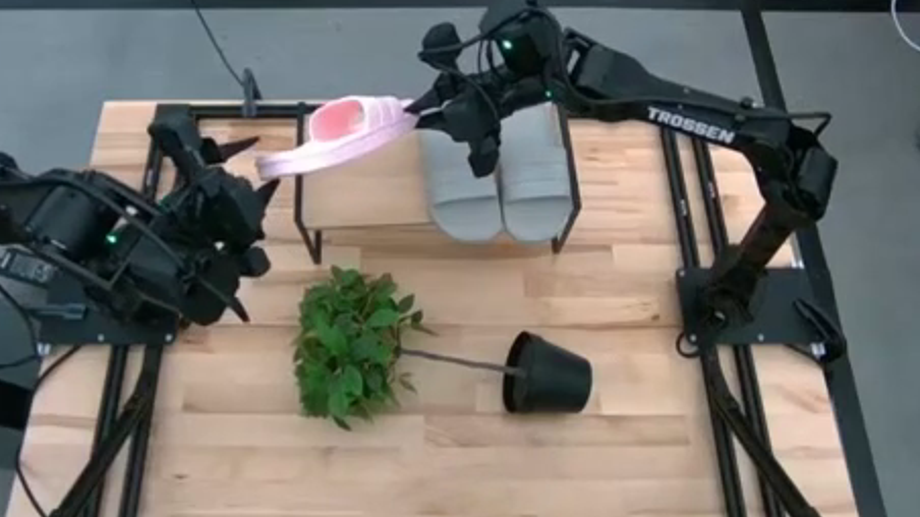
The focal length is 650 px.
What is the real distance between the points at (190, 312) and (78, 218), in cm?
11.4
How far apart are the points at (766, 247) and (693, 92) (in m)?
0.254
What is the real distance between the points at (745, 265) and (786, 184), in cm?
23.0
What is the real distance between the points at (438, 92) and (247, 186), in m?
0.283
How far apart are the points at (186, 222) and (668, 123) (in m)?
0.504
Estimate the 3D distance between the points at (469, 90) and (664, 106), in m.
0.214
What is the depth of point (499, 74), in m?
0.761
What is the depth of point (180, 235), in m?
0.593
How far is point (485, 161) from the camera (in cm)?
80.8
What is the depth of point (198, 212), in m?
0.593
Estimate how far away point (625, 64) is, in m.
0.702
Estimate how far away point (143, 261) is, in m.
0.523
